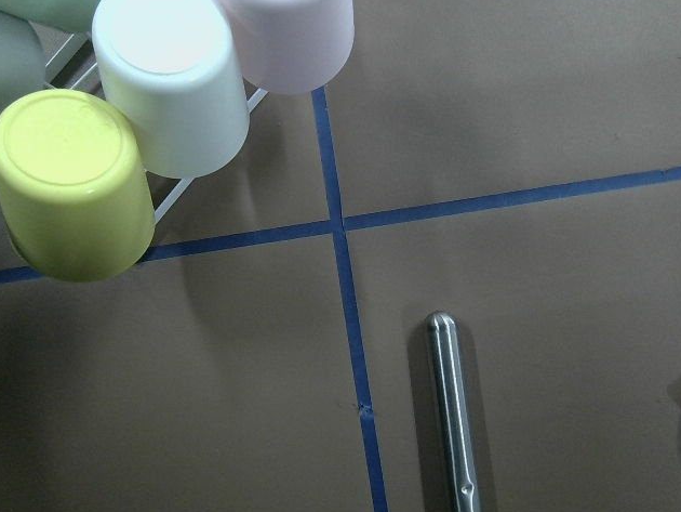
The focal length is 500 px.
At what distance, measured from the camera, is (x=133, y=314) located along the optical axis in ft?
1.191

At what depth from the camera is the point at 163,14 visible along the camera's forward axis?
0.693 ft

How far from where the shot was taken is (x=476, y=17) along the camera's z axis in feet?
1.179

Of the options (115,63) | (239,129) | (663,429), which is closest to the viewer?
(115,63)

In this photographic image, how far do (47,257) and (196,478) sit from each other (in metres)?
0.202

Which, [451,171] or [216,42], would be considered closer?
[216,42]

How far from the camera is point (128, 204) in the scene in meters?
0.235

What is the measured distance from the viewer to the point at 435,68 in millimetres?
360

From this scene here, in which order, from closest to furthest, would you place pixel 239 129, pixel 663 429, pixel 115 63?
pixel 115 63
pixel 239 129
pixel 663 429

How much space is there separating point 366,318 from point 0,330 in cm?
26.7

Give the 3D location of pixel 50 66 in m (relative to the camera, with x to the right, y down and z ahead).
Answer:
(-0.208, -0.136, 0.359)

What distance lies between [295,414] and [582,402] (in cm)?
20.4

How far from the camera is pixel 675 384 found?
354mm

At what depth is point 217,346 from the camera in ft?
1.186

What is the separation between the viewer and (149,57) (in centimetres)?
20.9

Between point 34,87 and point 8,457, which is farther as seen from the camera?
point 8,457

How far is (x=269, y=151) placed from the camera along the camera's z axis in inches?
14.26

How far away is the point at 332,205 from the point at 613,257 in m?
0.203

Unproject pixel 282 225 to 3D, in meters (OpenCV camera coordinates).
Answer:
(-0.042, -0.022, 0.361)

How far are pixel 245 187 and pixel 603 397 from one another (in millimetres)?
295

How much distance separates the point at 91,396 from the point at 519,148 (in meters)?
0.355

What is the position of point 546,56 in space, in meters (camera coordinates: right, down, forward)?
(0.146, -0.141, 0.358)
